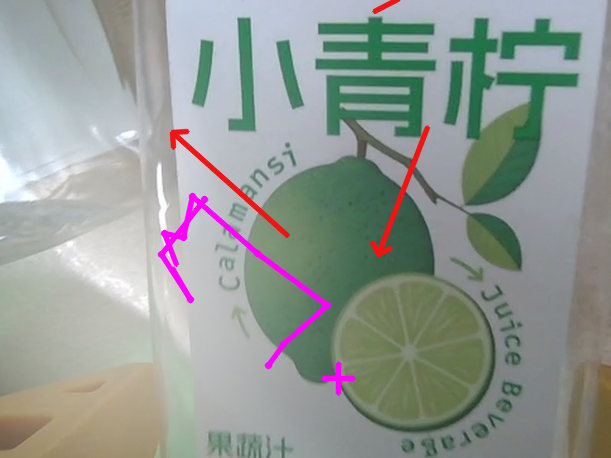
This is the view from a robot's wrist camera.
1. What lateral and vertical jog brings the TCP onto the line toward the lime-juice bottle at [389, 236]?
Right 0.003 meters, then up 0.040 meters.
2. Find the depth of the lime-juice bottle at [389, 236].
0.065 meters.
